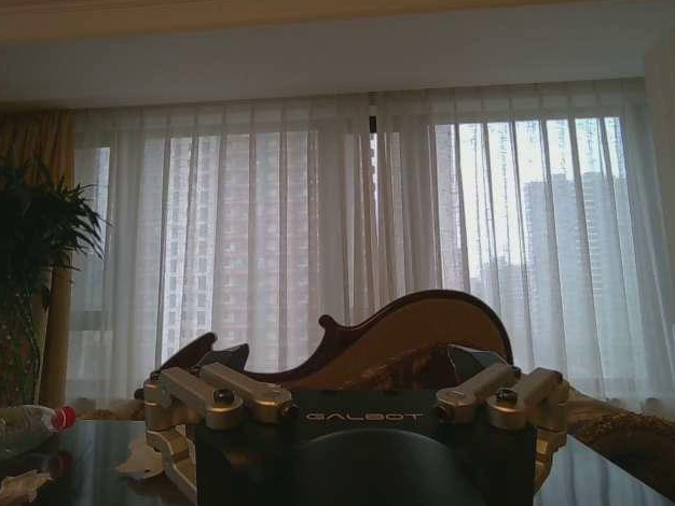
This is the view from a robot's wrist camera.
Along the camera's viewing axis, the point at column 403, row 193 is 2.7 metres out.
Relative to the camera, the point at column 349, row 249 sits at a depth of 2.6 metres.
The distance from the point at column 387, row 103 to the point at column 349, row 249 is 1.0 metres.
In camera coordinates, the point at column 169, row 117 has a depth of 2.8 metres.
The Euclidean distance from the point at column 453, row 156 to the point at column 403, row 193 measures 0.4 metres.
